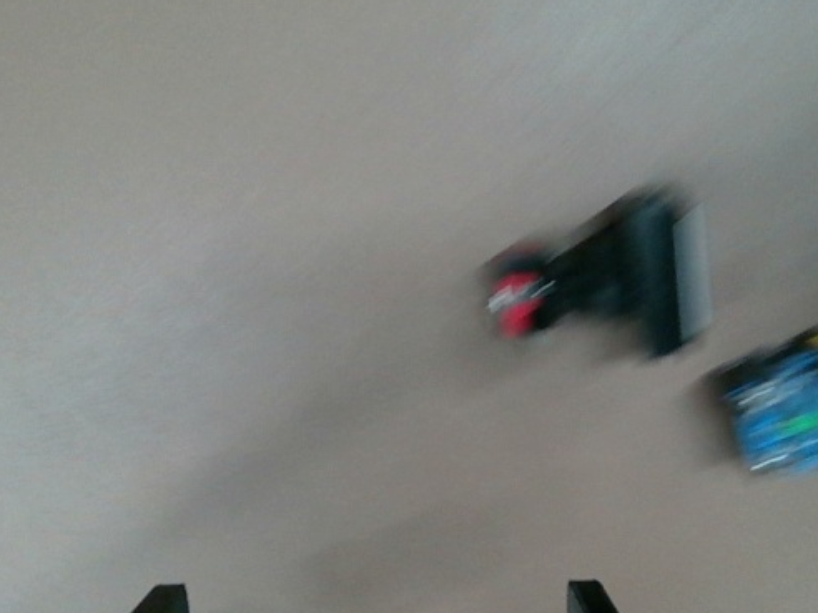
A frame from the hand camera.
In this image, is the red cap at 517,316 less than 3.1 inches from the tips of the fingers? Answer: No.
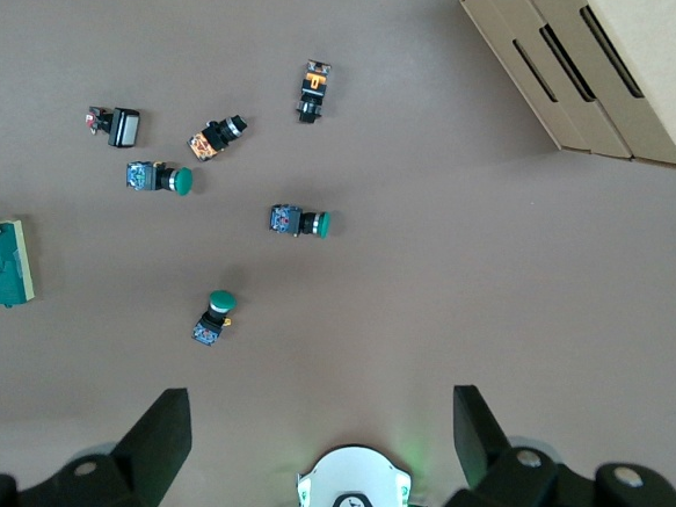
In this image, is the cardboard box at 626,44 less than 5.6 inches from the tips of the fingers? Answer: No.
